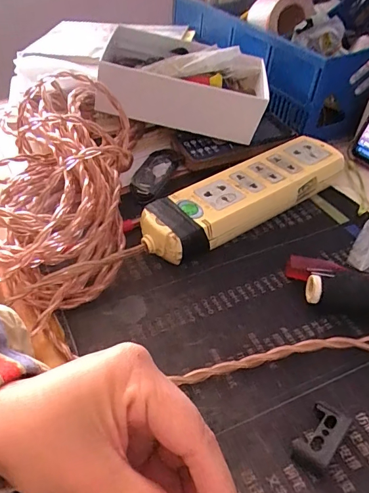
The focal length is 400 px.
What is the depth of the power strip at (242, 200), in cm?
36.5
